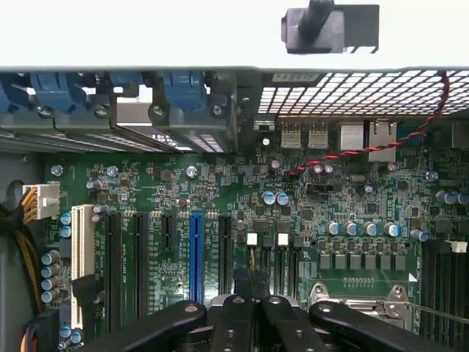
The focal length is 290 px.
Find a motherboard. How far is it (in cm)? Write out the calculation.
Pixel: (334, 231)
Edge pixels: (48, 247), (463, 235)
Apparent size = sqrt((463 - 48)**2 + (247 - 235)**2) = 415 px
Real size ~ 30.1 cm
Depth = focal length * real size / apparent size = 290 * 30.1 / 415 = 21.0 cm
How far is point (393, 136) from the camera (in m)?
0.176
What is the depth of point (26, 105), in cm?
9.7
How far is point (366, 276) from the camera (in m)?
0.205
